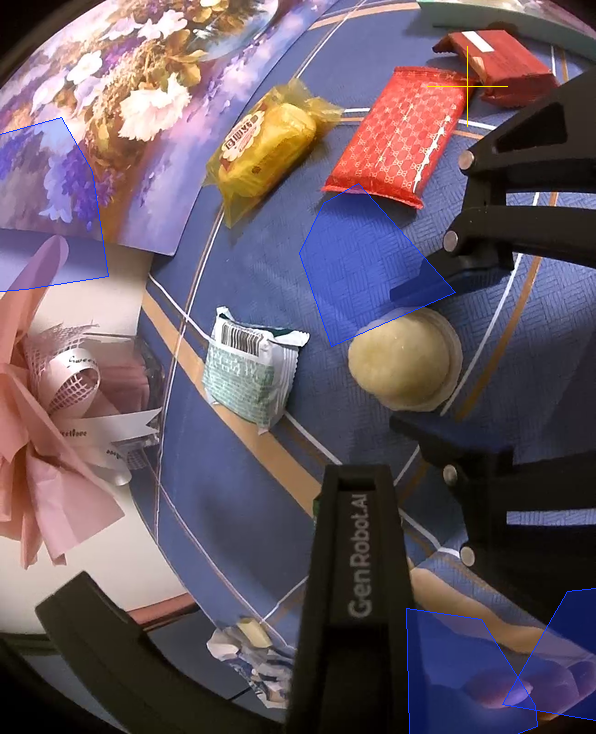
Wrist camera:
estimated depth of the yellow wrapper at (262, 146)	13 cm
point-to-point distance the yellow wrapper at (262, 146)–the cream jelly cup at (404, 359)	15 cm
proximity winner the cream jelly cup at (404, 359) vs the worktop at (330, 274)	the cream jelly cup
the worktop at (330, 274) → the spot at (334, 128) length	11 cm
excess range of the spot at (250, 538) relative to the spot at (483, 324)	9 cm
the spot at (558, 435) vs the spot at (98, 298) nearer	the spot at (558, 435)
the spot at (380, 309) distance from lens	13 cm
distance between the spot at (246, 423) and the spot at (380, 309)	12 cm
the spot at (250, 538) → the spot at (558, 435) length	23 cm
